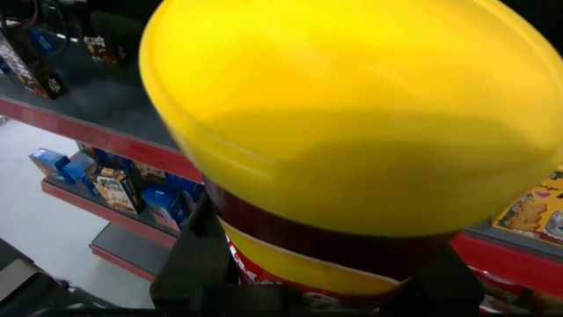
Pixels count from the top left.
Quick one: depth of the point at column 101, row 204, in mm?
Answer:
About 885 mm.
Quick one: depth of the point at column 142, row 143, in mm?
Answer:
About 503 mm.
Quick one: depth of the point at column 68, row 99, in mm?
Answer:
About 613 mm.
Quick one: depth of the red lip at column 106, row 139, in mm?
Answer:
About 555 mm.
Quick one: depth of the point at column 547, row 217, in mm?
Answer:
About 318 mm.
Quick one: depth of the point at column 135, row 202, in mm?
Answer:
About 837 mm.
